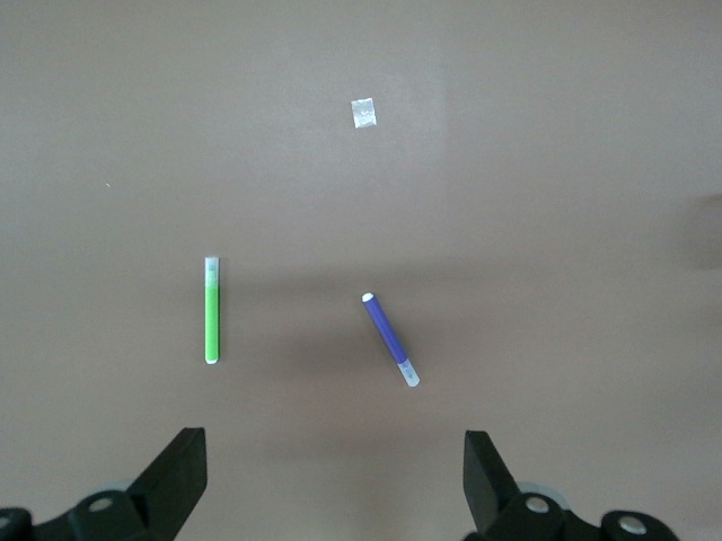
The green pen at pixel (211, 310), left of the hand or right of it? Use a full sentence.
=> To center on the green pen at pixel (211, 310), the arm must translate left.
How far away from the viewer does the green pen at pixel (211, 310) sit? Use a full sentence.
=> Measured from the camera, the green pen at pixel (211, 310) is 52.0 centimeters away.
Where is the purple pen at pixel (389, 338) left-right relative to the gripper fingers, and how far? Use a full sentence.
=> The left-right offset of the purple pen at pixel (389, 338) with respect to the end effector is 4.0 centimeters to the right.
Would moving the gripper 75 centimeters in its pointing direction leave it still before the purple pen at pixel (389, 338)? Return a boolean.
=> False
